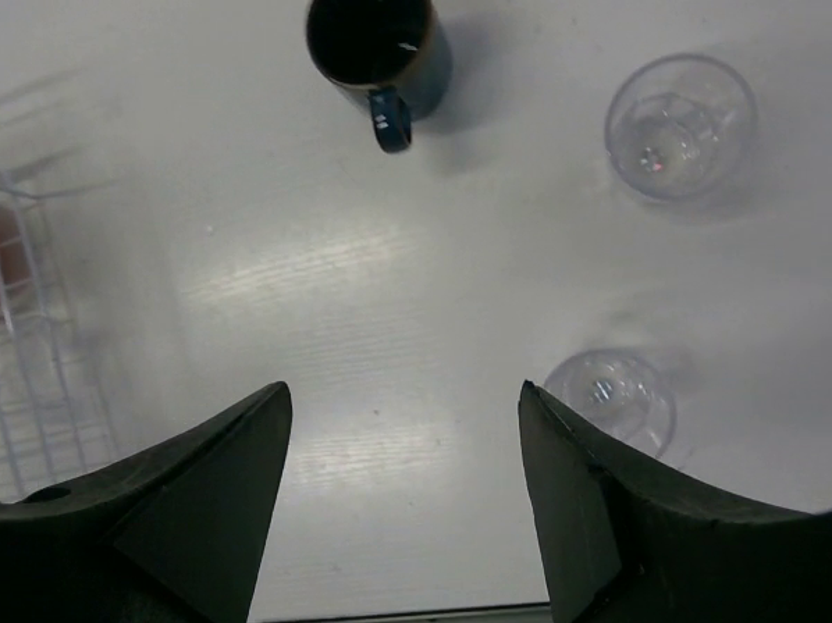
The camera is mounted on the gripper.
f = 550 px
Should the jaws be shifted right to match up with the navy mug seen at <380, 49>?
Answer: Nope
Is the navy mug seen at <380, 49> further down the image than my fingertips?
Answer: Nope.
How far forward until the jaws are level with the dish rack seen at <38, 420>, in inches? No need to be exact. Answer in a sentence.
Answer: Along the tool axis, the dish rack seen at <38, 420> sits beyond the tool tip by 5 inches.
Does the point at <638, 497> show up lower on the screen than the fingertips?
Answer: Yep.
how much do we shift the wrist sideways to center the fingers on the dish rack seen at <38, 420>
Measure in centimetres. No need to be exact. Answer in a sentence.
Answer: The side-to-side move that centers the gripper on the dish rack seen at <38, 420> is 29 centimetres to the left.
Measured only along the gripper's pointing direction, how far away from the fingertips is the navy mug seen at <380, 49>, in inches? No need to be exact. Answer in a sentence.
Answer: Looking down the gripper's axis, the fingertips are behind the navy mug seen at <380, 49> by 10 inches.
